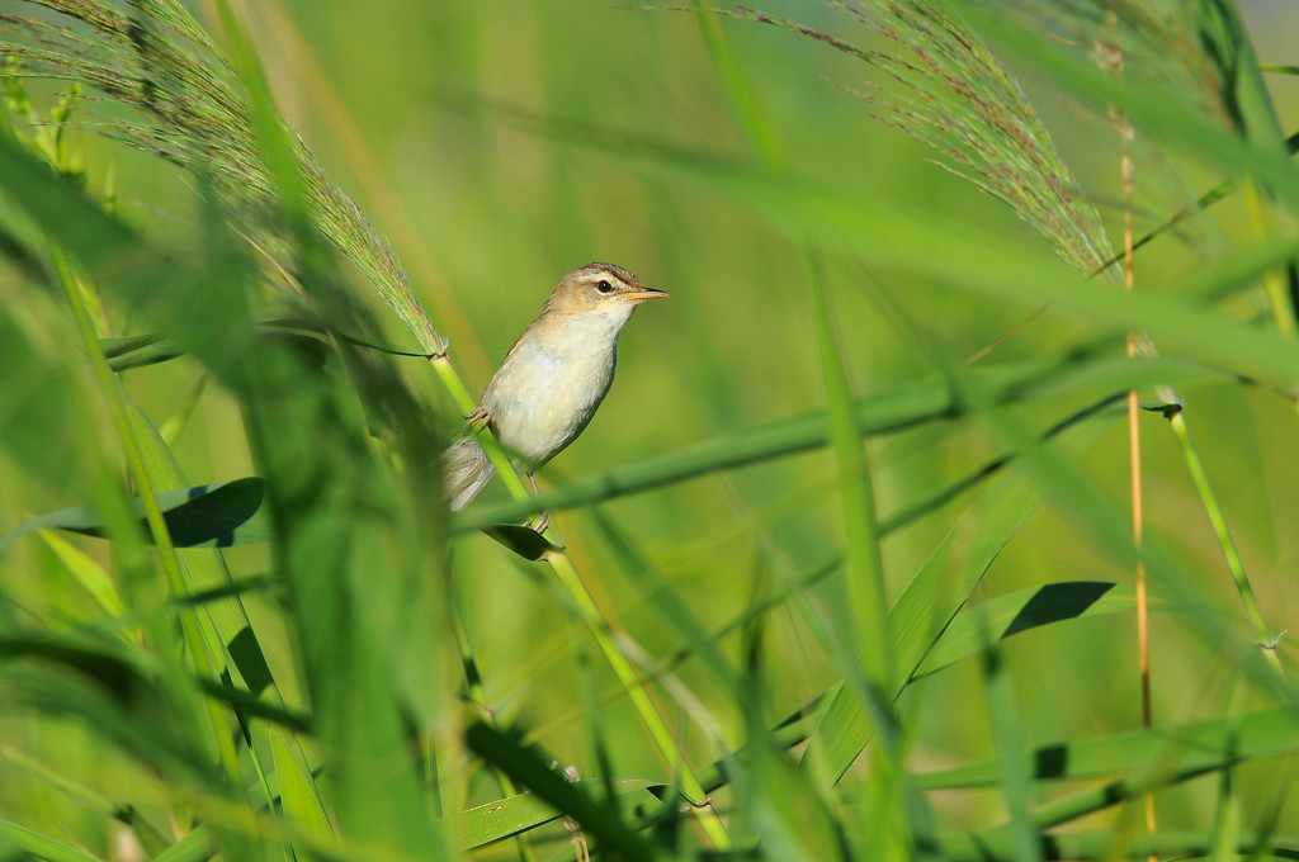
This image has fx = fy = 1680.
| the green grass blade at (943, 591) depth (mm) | 508 |
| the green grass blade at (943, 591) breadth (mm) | 16 |
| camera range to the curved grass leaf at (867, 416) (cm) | 46.0 |
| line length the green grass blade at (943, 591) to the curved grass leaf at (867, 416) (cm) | 7.8 |
